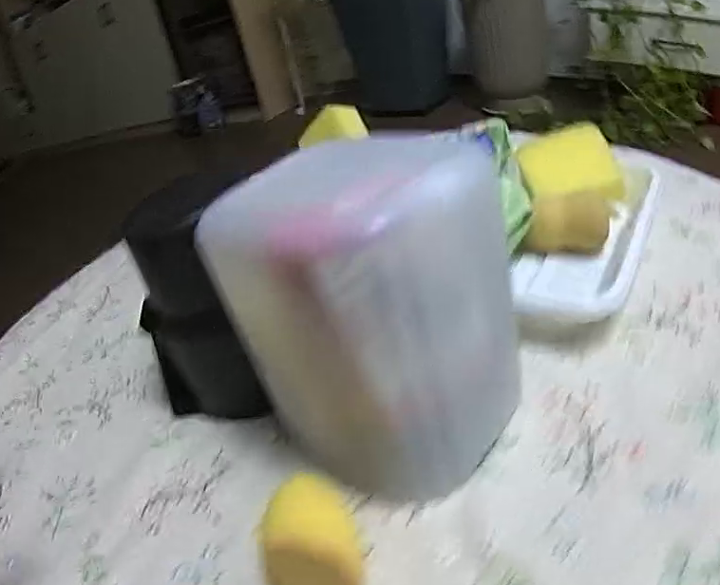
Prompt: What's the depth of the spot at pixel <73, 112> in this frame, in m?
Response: 3.342 m

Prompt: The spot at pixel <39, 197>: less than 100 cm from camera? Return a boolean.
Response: False

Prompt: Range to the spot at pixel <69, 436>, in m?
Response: 0.331 m

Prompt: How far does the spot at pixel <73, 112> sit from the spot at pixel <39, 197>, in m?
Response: 0.818 m

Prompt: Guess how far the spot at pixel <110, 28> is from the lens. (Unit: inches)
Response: 107.8 in

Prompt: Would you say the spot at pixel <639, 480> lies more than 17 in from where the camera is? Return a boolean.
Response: False

